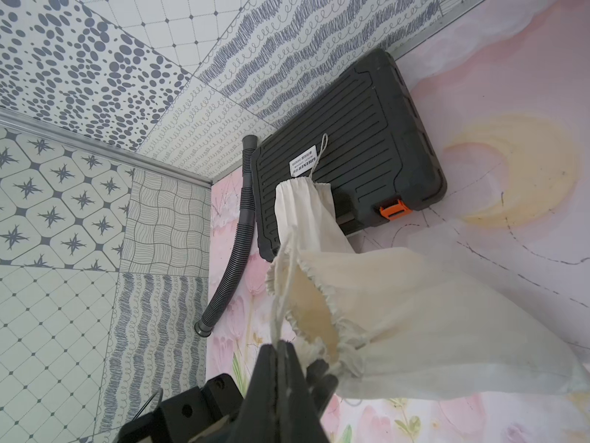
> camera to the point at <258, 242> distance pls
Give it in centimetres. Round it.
55 centimetres.
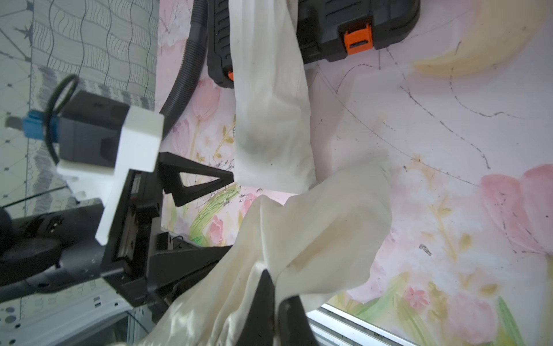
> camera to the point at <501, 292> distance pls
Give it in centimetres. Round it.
25 centimetres.
